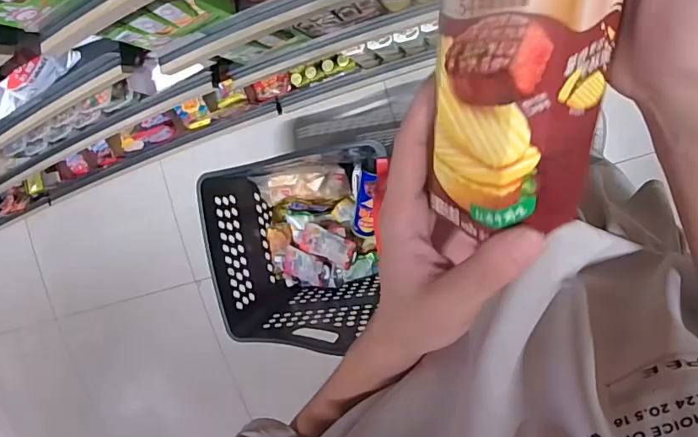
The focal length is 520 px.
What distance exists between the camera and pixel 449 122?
213 mm

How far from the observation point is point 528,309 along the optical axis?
308 mm

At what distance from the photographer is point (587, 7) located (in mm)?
161

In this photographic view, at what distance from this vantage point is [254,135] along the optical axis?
1566 mm

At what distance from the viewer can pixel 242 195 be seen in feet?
4.11

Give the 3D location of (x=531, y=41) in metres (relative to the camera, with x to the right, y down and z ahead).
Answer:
(0.062, -0.062, 0.165)

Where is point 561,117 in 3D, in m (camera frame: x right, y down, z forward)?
(0.081, -0.039, 0.186)

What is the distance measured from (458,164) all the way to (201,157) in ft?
4.93

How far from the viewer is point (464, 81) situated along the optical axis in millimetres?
195

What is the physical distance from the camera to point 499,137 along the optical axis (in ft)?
0.63

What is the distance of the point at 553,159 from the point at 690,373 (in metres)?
0.13

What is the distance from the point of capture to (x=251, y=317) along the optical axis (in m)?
1.17

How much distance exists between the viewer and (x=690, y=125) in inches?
7.62

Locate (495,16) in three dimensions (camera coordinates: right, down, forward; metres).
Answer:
(0.050, -0.073, 0.170)
